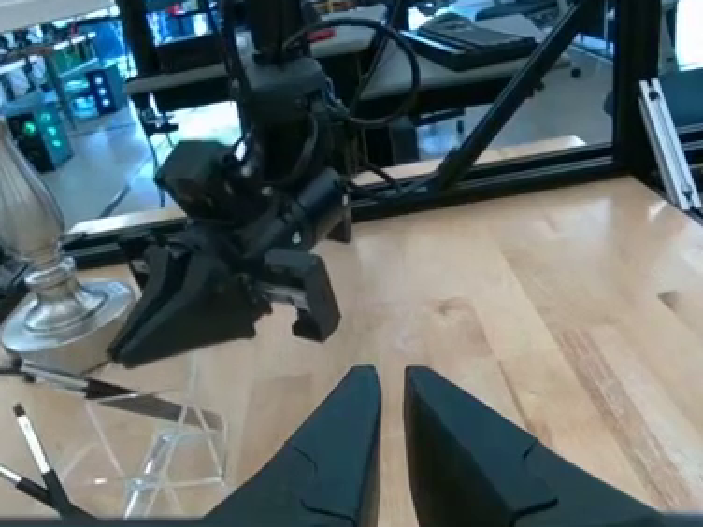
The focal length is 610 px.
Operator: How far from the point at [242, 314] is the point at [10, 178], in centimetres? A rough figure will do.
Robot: Approximately 27 centimetres.
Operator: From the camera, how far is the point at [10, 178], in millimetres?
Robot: 490 millimetres.
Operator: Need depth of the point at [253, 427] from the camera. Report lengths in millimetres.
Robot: Approximately 427 millimetres.
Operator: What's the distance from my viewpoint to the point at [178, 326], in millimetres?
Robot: It's 356 millimetres away.
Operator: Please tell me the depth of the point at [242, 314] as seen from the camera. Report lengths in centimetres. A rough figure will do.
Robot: Roughly 37 centimetres from the viewpoint.
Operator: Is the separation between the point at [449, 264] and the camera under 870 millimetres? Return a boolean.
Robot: True
